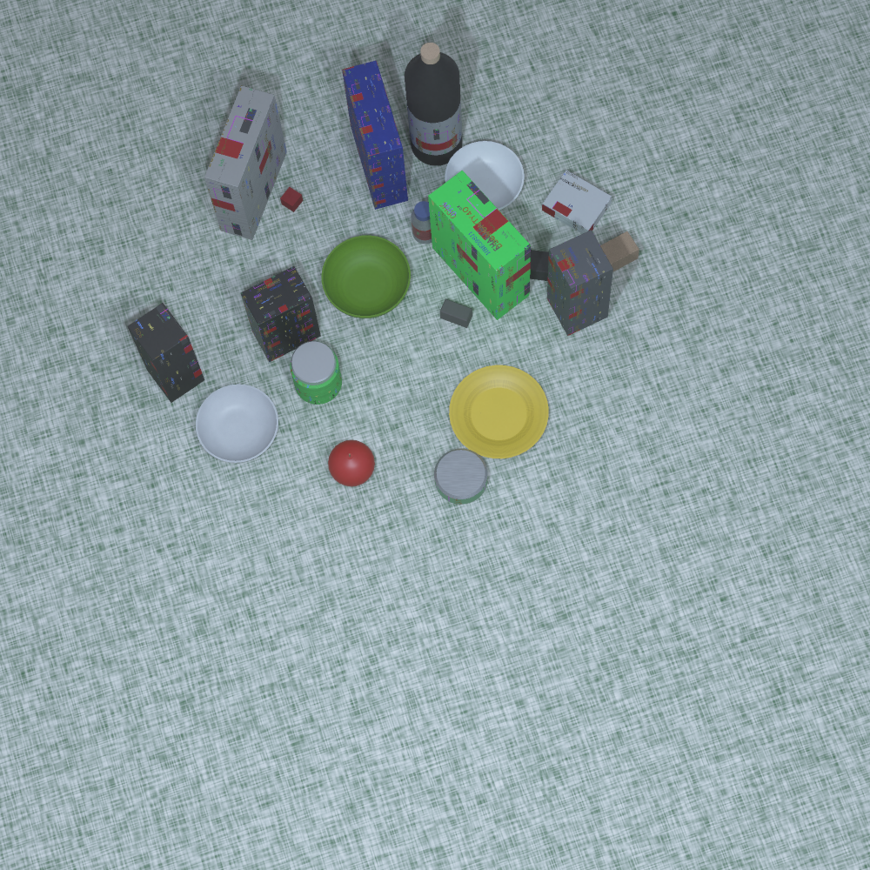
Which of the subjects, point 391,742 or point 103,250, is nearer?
point 391,742

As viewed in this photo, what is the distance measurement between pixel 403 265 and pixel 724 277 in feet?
1.734

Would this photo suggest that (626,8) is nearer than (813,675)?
No

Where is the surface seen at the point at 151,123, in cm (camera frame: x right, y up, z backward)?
(-48.3, 53.2, -363.1)

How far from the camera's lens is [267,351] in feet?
11.277

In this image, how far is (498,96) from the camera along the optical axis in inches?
142.76

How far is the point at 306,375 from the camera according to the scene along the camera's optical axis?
3.364 meters

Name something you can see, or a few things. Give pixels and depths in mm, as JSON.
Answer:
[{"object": "bottle", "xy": [421, 223], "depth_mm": 3475}]

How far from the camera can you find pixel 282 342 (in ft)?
11.264

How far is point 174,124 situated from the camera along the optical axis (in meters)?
3.629

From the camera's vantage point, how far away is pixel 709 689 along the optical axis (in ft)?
10.760

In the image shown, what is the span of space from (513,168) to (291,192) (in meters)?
0.373

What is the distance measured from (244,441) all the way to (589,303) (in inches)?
23.47

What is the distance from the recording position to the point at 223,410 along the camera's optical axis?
11.314 ft

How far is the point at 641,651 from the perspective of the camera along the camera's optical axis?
3303 millimetres

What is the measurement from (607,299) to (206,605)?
802 mm

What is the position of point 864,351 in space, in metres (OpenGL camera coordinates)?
(0.696, 0.135, -3.453)

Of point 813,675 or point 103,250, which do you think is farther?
point 103,250
